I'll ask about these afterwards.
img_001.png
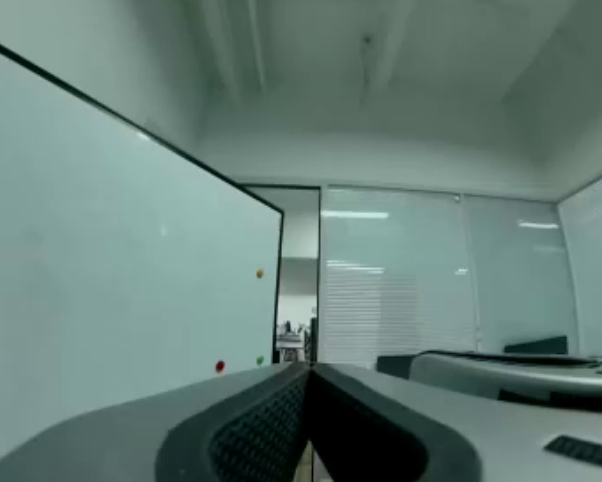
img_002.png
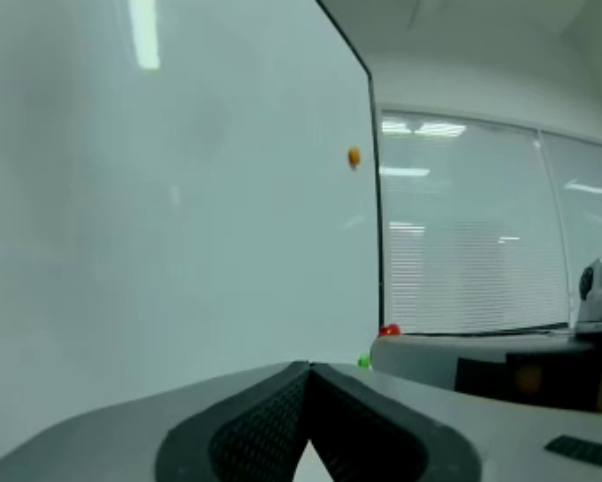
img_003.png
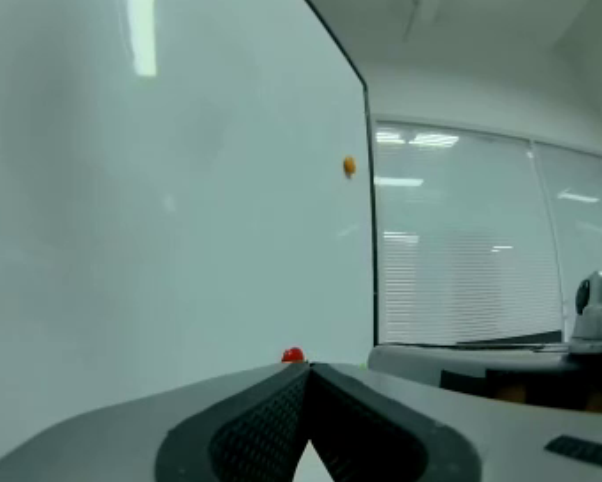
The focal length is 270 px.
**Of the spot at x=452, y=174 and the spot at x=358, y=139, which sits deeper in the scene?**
It would be the spot at x=452, y=174.

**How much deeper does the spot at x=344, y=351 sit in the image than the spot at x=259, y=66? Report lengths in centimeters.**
About 9.0 cm.

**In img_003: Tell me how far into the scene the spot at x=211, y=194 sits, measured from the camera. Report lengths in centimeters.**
18.9 cm.

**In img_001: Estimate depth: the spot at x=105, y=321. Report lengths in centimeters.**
About 49.8 cm from the camera.

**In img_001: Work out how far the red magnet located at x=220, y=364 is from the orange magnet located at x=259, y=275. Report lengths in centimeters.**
About 33.1 cm, straight-line.

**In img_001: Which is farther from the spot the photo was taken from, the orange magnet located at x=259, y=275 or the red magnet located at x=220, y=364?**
Probably the orange magnet.

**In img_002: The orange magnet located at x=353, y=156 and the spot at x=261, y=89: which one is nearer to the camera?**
That would be the spot at x=261, y=89.

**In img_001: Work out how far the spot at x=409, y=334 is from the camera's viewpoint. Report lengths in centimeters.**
Estimated at 187.9 cm.

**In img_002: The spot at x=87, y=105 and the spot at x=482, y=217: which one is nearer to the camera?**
the spot at x=87, y=105

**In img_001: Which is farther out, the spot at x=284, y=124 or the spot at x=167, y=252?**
It's the spot at x=284, y=124.

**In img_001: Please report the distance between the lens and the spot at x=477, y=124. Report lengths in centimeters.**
It's roughly 234.9 cm from the lens.

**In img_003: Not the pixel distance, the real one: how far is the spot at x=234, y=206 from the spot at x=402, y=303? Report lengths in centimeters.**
135.5 cm

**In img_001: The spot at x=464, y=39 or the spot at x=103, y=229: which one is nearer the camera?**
The closer one is the spot at x=103, y=229.

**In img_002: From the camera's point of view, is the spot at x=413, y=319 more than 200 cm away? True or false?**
False.

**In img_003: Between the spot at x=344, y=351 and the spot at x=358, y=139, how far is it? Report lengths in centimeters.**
The distance is about 35.7 cm.

